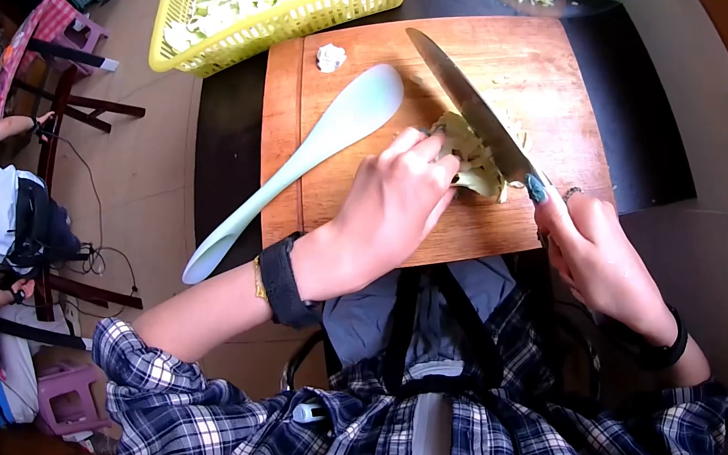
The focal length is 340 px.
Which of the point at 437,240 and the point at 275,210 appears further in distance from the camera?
the point at 275,210

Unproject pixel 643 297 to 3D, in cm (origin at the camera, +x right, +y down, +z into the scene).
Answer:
(17.8, 5.0, 15.9)

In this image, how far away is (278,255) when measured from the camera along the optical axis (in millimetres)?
224

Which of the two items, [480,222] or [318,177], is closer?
[480,222]

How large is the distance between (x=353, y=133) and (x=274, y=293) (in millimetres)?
166

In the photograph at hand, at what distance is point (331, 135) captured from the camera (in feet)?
1.00

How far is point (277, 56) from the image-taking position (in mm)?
338

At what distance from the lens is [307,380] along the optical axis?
0.92 metres

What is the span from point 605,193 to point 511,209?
0.342ft

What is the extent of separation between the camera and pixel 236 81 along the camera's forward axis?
39.8 cm

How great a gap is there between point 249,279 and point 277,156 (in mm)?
143

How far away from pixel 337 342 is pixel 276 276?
0.40m

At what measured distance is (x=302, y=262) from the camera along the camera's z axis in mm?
220

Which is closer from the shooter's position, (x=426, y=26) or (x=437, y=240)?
(x=437, y=240)

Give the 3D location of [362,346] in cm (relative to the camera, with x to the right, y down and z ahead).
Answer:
(-0.8, 20.4, 55.7)

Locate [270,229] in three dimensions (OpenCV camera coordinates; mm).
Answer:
(-90, 3, 313)

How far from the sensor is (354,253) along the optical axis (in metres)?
0.22

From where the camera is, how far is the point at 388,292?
0.55 m

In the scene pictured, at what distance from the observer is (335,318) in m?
0.58

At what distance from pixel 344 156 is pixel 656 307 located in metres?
0.29

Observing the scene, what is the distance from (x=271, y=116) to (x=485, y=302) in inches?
16.96
